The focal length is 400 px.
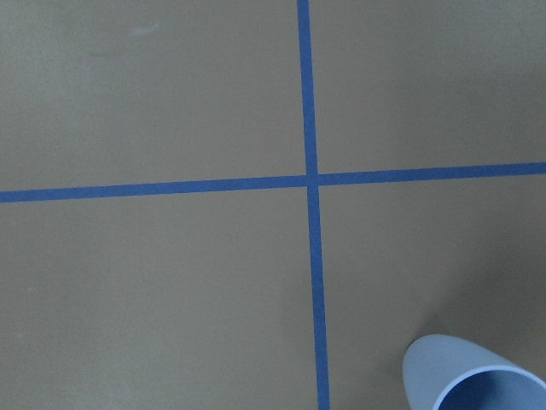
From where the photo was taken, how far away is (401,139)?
1.112 feet

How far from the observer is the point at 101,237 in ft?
1.15

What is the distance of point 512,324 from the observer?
1.079 feet

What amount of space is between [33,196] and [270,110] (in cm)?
22.6

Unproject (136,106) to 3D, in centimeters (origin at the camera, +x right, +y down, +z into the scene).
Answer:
(-12.2, -9.0, 35.3)

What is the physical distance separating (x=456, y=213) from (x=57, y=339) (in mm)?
363

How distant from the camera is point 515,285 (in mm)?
330

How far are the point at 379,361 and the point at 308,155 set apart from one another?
0.18 metres

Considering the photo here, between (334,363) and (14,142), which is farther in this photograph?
(14,142)

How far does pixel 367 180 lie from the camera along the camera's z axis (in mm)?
339

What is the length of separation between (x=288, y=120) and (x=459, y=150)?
14.7 centimetres

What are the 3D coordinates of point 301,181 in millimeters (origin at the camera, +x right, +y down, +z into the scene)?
(24, -22, 343)

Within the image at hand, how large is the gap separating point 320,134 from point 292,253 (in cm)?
10.5

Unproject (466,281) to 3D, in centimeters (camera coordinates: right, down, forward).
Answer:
(16.1, 6.2, 33.2)

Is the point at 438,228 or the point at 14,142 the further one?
the point at 14,142

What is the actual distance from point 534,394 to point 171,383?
272 millimetres

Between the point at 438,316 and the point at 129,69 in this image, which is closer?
the point at 438,316

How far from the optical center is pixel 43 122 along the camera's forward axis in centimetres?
35.8

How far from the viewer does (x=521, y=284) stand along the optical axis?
0.33 m

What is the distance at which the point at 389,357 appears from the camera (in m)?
0.33

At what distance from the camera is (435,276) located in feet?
1.09
